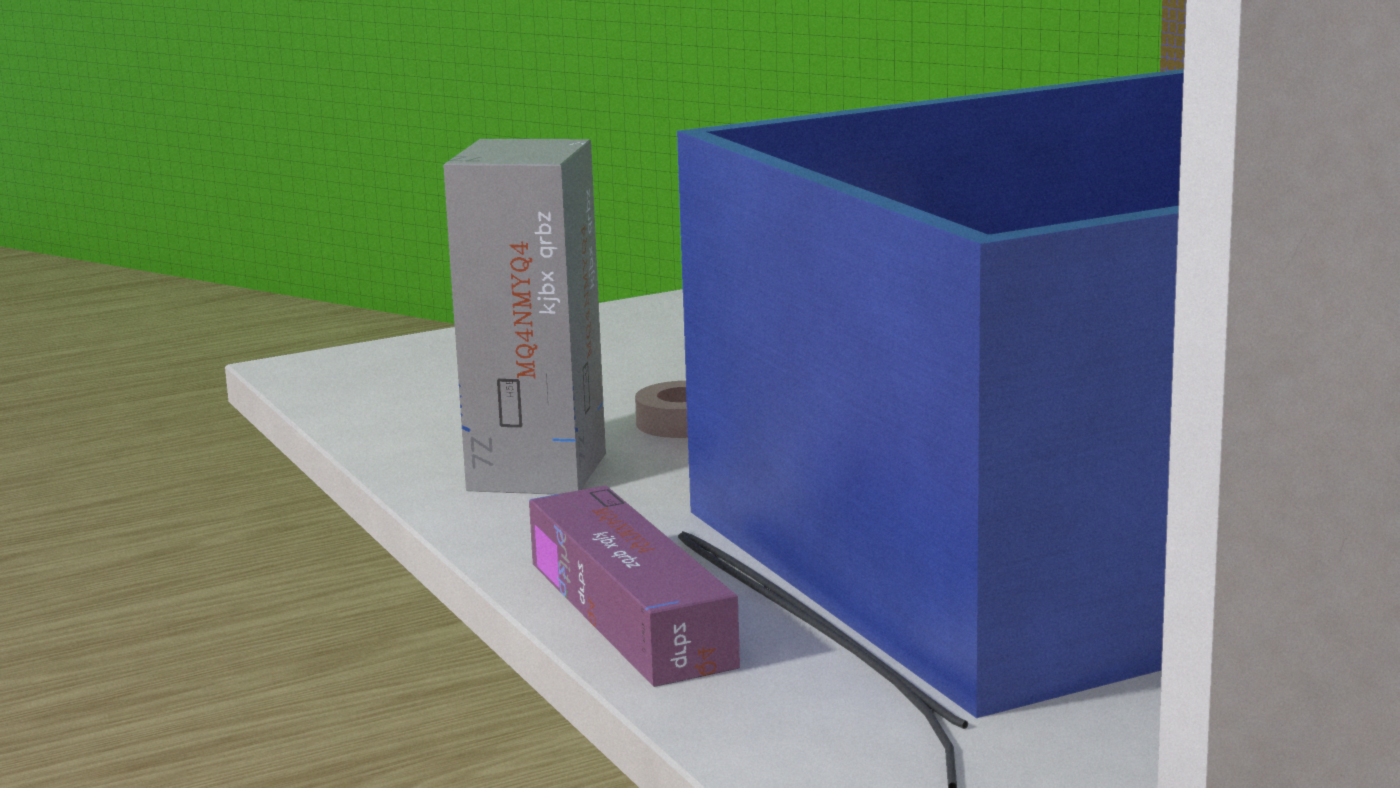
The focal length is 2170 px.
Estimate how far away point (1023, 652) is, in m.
0.98
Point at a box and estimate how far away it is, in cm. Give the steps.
Location: (635, 585)
Opposite edges: (593, 625), (675, 543)
Size in the image = sqrt((675 - 593)^2 + (625 - 543)^2) = 116 px
Physical size ≈ 5.7 cm
Distance = focal length * physical size / size in the image = 2170 * 5.7 / 116 = 106.6 cm
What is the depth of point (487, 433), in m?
1.26
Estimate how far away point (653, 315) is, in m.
1.63
